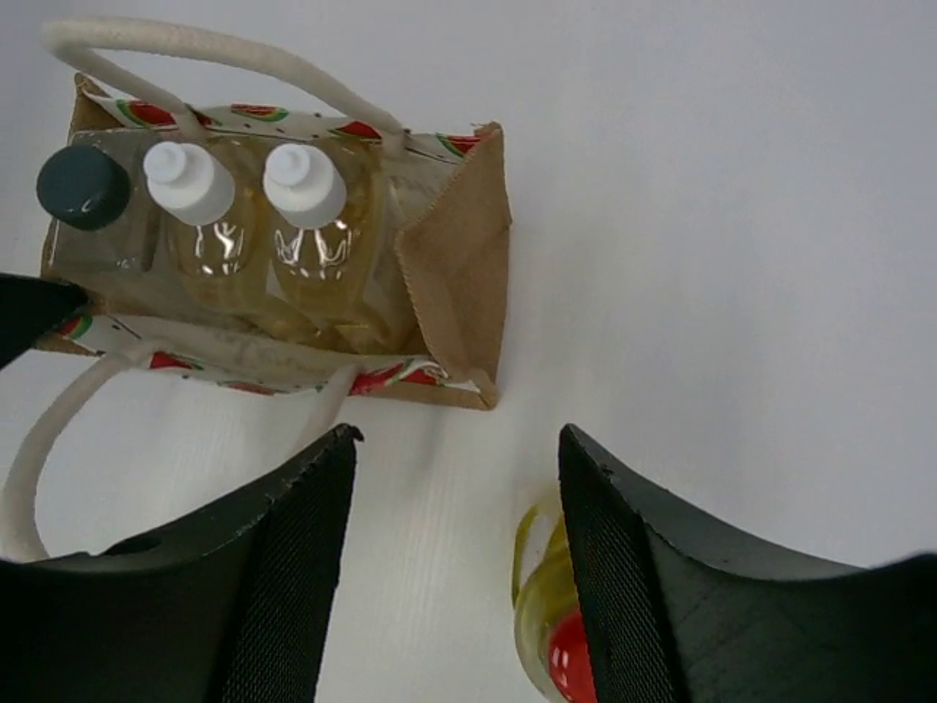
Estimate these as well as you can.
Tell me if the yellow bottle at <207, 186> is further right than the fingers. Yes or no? No.
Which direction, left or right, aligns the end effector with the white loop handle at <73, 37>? Going by the photo, left.
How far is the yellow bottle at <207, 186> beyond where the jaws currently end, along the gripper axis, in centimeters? 12.8 centimeters forward.
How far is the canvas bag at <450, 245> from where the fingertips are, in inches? My estimate: 6.5 inches.
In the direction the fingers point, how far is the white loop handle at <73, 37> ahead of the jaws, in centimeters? Around 11.2 centimeters to go.
